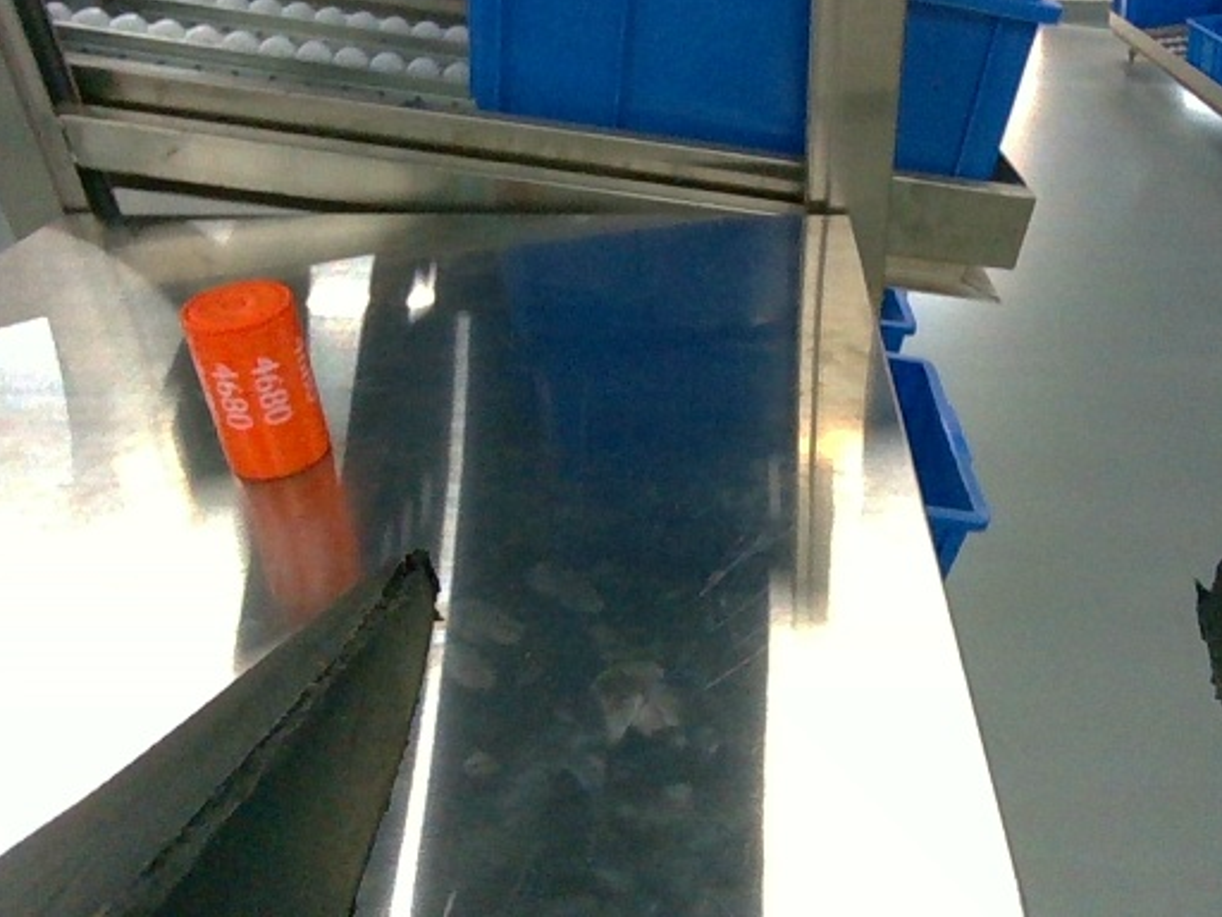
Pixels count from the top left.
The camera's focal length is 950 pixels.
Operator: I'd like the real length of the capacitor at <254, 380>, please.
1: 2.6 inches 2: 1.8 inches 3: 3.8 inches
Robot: 3
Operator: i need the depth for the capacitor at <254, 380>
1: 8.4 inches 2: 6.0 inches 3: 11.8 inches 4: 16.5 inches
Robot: 4
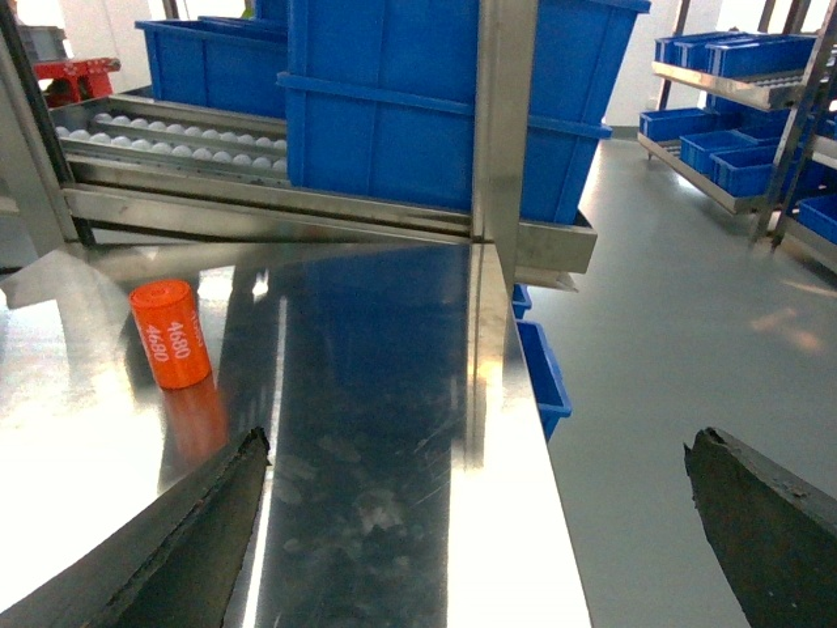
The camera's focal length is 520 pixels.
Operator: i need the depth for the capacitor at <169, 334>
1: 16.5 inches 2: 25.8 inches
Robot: 1
